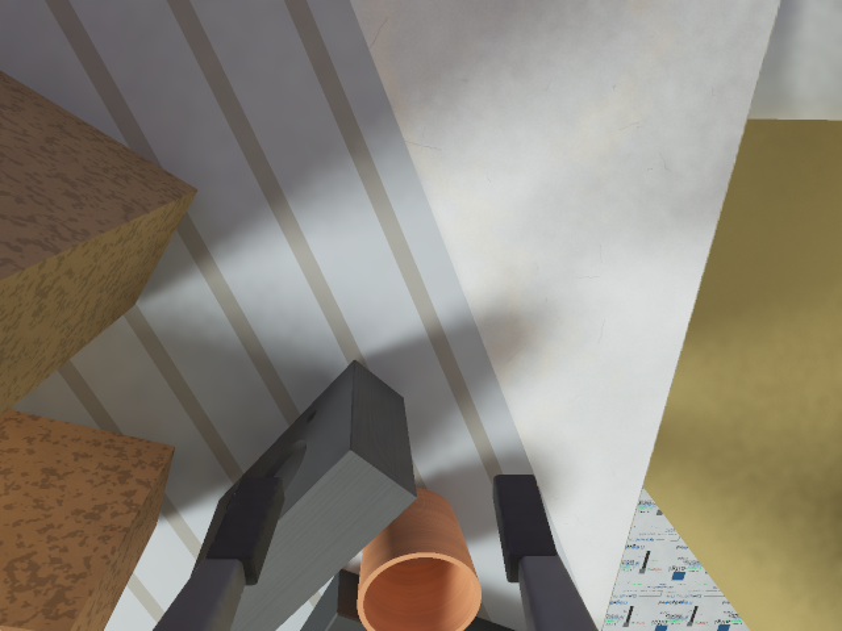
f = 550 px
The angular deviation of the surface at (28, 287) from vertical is 0 degrees.
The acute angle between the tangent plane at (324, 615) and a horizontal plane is 90 degrees.
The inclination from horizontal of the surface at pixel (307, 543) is 0 degrees.
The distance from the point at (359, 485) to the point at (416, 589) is 0.110 m.
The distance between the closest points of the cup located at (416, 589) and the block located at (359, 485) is 0.024 m.
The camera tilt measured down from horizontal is 69 degrees.
